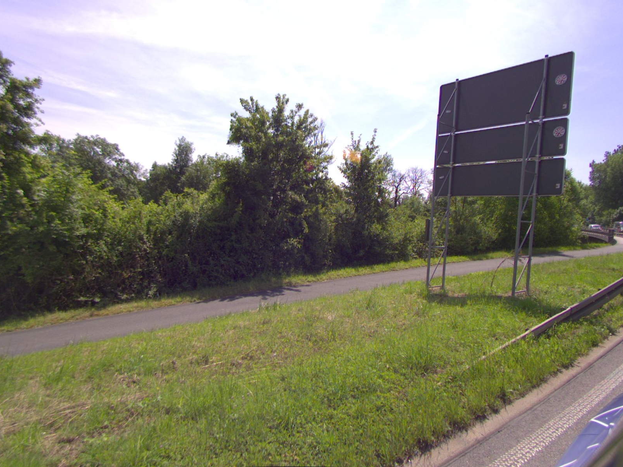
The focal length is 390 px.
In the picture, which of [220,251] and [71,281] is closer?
[71,281]

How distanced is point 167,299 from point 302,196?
6.50 m

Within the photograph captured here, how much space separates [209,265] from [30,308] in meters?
4.81

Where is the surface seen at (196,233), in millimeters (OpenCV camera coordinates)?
(-3726, 9, 12353)

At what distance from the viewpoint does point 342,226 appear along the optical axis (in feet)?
53.3

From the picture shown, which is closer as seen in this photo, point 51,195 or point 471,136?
point 471,136

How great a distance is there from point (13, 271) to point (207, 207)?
5.65 m

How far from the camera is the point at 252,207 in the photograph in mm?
13699

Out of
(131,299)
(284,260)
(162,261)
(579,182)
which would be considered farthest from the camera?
(579,182)

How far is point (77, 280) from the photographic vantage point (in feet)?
33.6

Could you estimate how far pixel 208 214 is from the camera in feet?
41.5

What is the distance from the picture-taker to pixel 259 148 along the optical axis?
47.0ft

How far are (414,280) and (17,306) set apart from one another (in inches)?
424

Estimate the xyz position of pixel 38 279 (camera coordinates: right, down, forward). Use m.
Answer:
(-7.00, 1.13, 9.61)

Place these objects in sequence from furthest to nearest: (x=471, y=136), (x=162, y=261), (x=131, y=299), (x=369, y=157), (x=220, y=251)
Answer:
(x=369, y=157), (x=220, y=251), (x=162, y=261), (x=131, y=299), (x=471, y=136)

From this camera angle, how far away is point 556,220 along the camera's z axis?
2726 cm

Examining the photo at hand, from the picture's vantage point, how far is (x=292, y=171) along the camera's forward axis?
15.4 meters

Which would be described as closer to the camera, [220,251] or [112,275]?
[112,275]

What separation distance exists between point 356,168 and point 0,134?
13.4 metres

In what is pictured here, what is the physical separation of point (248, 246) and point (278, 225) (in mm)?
1383

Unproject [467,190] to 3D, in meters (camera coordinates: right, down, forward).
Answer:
(3.86, -1.01, 9.75)

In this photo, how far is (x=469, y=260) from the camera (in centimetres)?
1837

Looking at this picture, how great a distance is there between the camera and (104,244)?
10818mm
